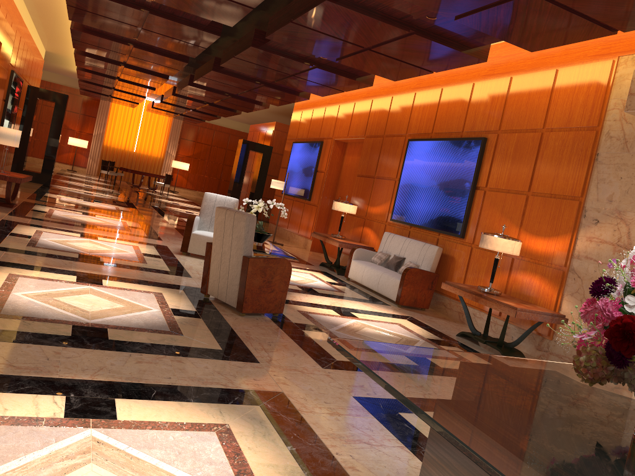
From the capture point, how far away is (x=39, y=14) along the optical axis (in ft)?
44.5

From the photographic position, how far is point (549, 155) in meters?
6.64

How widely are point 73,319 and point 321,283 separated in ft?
15.3

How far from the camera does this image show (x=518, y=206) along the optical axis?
22.7 feet

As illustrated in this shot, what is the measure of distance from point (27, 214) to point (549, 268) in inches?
303

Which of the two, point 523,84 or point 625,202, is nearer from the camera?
point 625,202

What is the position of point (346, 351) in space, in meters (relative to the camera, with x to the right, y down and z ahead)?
(0.10, 0.48, 1.94)

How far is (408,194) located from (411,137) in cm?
108

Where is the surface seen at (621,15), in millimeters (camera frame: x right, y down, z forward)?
(2540, -1673, 4588)

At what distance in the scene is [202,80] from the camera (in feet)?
40.8

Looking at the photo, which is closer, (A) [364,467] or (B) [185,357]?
(A) [364,467]

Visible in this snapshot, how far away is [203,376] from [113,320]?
1133 mm

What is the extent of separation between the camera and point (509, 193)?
7.16 meters

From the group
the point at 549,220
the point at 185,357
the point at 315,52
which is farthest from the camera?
the point at 315,52

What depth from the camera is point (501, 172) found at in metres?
7.32

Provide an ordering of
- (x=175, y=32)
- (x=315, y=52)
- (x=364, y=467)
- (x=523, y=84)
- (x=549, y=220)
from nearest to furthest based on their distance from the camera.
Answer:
(x=364, y=467) → (x=549, y=220) → (x=523, y=84) → (x=315, y=52) → (x=175, y=32)

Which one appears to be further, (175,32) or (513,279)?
(175,32)

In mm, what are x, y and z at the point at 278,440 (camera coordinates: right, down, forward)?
(-201, 1143, 2798)

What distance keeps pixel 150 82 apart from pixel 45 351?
12484 mm

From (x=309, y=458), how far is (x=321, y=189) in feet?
33.5

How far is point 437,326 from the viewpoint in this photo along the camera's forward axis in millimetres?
6841

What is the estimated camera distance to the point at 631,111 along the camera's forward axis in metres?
5.37

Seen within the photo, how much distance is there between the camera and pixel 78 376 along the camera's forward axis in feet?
9.97
